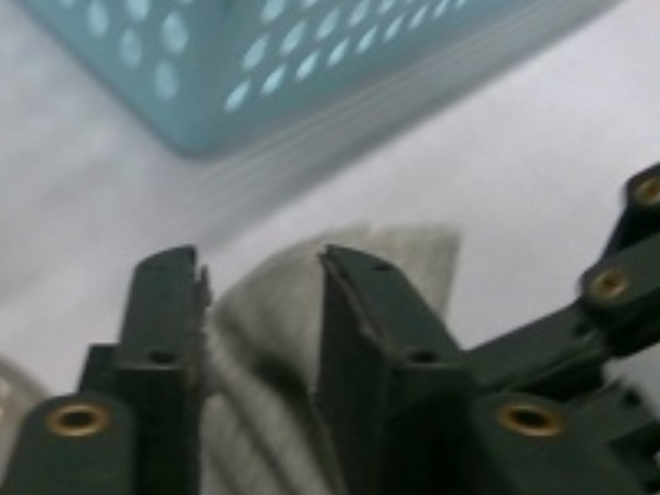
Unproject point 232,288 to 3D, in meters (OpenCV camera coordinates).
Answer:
(-0.024, 0.010, 0.170)

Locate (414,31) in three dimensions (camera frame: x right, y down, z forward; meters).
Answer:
(0.028, -0.077, 0.266)

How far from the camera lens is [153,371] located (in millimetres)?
74

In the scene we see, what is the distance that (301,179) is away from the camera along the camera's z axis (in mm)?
220

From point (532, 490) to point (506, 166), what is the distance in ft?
0.682

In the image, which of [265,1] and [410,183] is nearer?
[265,1]

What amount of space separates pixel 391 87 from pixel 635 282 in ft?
0.478

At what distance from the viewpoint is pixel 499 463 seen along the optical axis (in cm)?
6.7

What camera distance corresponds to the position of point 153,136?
8.18 inches

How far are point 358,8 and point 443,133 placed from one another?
2.43 inches

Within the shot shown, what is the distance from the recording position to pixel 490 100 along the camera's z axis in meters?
0.282

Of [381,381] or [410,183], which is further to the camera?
[410,183]

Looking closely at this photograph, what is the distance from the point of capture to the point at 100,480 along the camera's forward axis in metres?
0.059

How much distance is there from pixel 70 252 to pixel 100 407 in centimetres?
11.3

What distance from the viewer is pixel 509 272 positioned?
0.228 metres

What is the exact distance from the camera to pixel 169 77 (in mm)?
192

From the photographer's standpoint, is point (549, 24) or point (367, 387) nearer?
point (367, 387)
